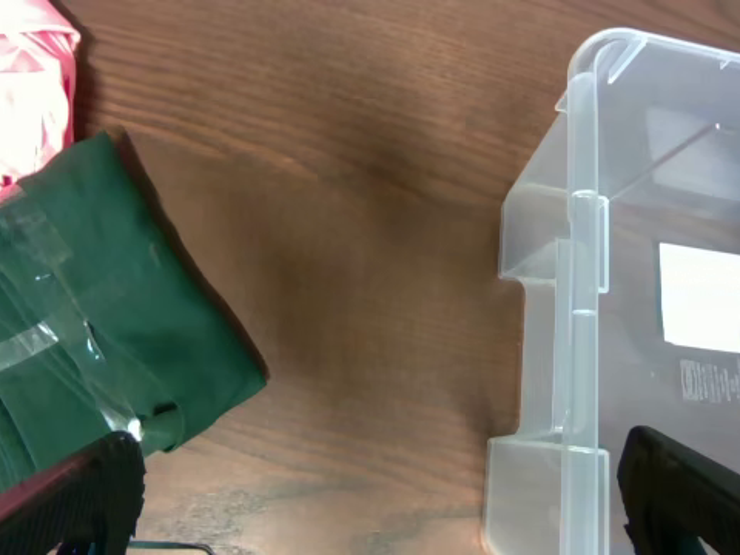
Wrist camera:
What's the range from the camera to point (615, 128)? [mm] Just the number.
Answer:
288
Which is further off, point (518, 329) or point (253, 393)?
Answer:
point (518, 329)
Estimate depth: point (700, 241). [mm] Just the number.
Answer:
354
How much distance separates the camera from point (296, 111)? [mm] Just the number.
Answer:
346
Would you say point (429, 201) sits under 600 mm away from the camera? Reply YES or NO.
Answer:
YES
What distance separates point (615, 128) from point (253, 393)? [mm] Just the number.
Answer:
258
